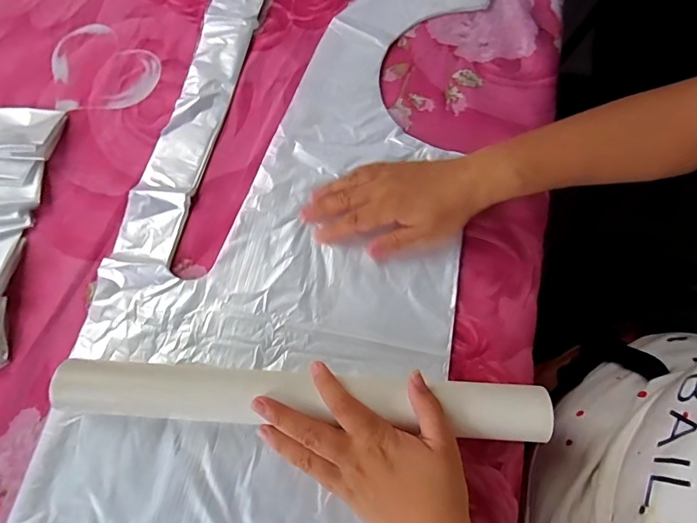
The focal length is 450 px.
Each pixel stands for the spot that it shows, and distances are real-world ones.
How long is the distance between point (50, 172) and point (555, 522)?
0.537 m

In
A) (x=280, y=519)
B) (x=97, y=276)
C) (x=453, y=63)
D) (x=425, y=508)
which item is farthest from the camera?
(x=453, y=63)

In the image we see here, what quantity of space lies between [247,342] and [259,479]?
0.343 ft

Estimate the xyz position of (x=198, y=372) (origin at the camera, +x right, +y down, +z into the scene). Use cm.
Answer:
(-11.4, 8.5, 34.3)

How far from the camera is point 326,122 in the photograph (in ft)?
1.458

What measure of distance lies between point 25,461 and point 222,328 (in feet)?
0.581

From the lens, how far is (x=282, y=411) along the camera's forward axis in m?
0.314

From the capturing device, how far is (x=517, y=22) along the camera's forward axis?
480 millimetres

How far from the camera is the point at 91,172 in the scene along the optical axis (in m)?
0.437

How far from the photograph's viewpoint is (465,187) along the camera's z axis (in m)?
0.357

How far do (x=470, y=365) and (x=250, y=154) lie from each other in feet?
0.917

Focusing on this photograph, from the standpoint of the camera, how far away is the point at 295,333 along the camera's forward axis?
1.237 ft

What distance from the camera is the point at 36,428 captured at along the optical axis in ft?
1.171

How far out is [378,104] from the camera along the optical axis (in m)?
0.450

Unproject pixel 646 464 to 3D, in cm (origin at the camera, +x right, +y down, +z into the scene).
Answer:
(16.6, 11.3, 25.0)

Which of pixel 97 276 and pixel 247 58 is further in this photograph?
pixel 247 58

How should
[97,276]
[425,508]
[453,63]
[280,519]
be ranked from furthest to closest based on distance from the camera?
[453,63] > [97,276] > [280,519] > [425,508]

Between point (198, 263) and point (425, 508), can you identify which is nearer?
point (425, 508)

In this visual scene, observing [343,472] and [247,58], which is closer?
[343,472]

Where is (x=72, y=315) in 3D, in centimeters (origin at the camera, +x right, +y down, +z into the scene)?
(-24.0, 4.7, 39.1)

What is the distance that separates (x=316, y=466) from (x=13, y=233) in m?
0.342

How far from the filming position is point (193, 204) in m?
0.422

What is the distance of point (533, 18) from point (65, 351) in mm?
561
